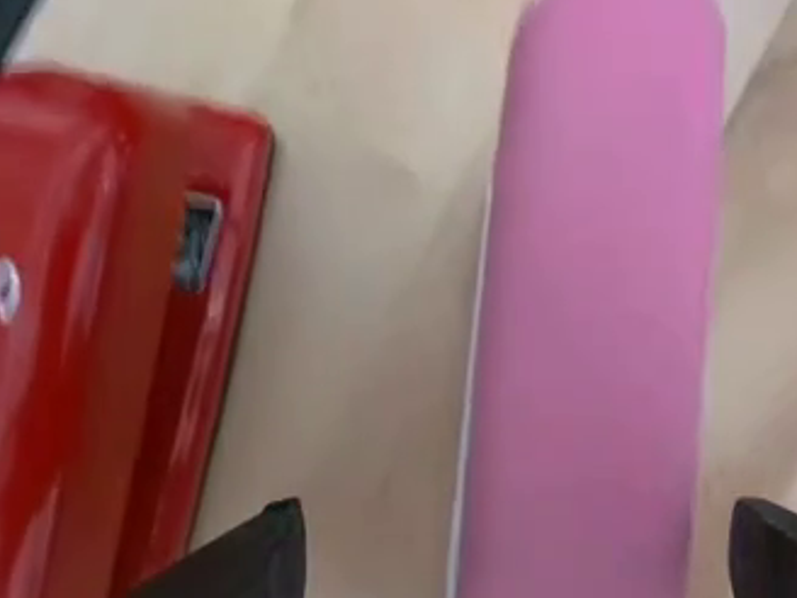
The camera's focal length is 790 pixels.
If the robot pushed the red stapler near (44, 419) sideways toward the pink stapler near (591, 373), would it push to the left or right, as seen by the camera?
right
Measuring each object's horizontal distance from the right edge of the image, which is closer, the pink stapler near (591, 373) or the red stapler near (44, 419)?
the pink stapler
